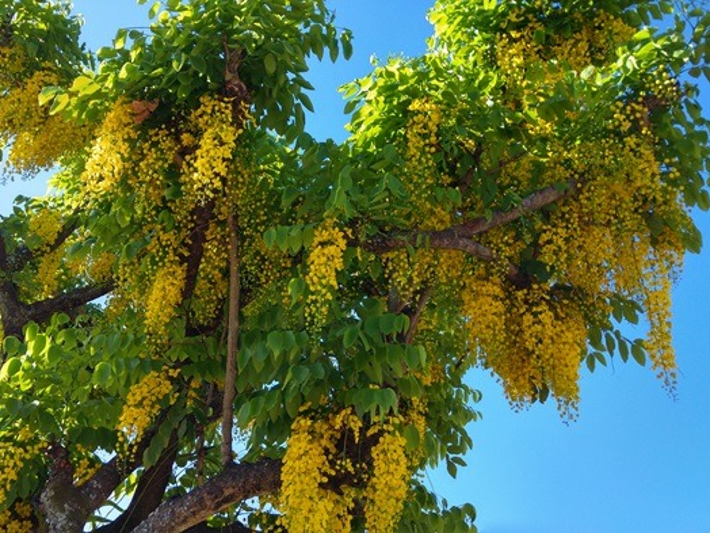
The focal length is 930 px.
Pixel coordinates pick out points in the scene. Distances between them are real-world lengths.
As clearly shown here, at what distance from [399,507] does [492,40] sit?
2.21 m

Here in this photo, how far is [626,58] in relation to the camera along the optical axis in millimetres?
3739

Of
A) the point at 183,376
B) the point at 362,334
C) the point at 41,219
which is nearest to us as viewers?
the point at 362,334

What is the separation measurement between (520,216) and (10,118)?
9.05ft

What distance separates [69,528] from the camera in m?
3.75

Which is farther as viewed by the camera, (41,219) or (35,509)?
(41,219)

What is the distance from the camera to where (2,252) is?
202 inches

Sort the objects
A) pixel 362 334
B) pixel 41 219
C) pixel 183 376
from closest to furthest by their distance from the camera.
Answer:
1. pixel 362 334
2. pixel 183 376
3. pixel 41 219

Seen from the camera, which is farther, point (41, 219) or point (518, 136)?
point (41, 219)

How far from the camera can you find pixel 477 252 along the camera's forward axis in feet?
12.5

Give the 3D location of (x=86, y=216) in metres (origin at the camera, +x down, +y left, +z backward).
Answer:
(-0.24, 1.27, -4.34)

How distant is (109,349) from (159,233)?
561mm

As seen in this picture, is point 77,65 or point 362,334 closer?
point 362,334

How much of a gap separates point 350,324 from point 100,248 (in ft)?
4.22

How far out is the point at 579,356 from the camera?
3913mm

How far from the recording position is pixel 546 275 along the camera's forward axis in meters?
3.95

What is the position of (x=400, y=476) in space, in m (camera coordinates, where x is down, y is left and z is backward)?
(0.77, -0.17, -3.41)

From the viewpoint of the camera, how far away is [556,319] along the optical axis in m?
4.00

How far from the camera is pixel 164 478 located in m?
4.14

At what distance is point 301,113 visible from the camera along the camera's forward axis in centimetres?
387

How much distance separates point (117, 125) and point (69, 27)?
71.7 inches

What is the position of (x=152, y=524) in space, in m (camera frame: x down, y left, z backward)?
(1.00, 0.79, -3.58)

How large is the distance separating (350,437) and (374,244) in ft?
2.46
